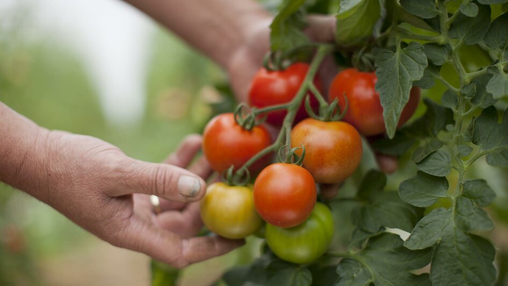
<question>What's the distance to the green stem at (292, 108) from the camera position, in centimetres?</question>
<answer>58.0 cm</answer>
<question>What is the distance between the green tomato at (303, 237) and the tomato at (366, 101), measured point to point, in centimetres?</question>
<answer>12.4 cm</answer>
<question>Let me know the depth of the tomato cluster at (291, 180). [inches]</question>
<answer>20.2 in</answer>
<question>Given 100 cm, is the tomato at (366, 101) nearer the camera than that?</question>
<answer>Yes</answer>
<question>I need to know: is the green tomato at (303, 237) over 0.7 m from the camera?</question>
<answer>No</answer>
